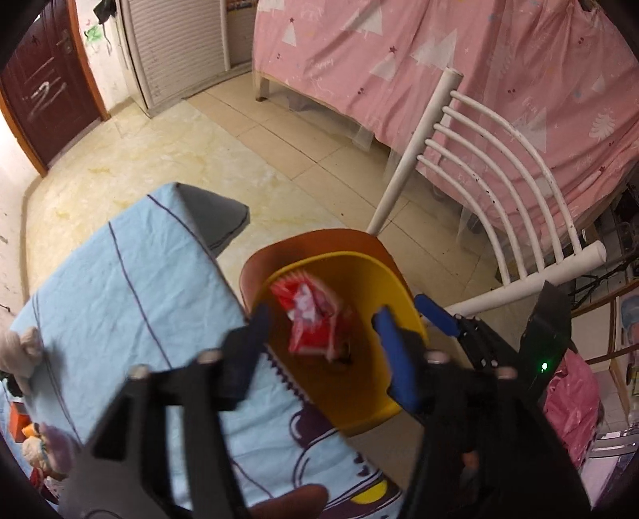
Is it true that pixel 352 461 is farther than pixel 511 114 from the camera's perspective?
No

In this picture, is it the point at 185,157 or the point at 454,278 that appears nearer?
the point at 454,278

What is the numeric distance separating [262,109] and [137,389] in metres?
1.766

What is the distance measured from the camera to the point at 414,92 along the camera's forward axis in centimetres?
84.4

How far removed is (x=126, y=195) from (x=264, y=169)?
2.773 feet

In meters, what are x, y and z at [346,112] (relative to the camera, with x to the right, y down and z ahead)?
(0.117, -0.705, 1.099)

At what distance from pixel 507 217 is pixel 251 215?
1.005m

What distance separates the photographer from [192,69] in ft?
4.306

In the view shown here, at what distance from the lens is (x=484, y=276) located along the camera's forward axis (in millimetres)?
1114

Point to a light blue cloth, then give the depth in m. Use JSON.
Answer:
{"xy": [120, 288], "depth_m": 0.164}

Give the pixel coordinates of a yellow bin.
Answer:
(360,391)

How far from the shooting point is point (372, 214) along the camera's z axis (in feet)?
3.852

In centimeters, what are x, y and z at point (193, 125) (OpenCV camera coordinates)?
(-87.2, -84.8, 132.5)

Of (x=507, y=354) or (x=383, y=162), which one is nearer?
(x=507, y=354)

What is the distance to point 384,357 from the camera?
39.2 centimetres

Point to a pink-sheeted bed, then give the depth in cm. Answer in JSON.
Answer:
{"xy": [436, 70], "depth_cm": 72.7}

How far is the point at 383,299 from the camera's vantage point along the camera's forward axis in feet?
1.195

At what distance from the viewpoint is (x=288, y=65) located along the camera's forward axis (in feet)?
3.623

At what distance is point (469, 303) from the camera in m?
0.393

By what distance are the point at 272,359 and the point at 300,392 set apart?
33 mm
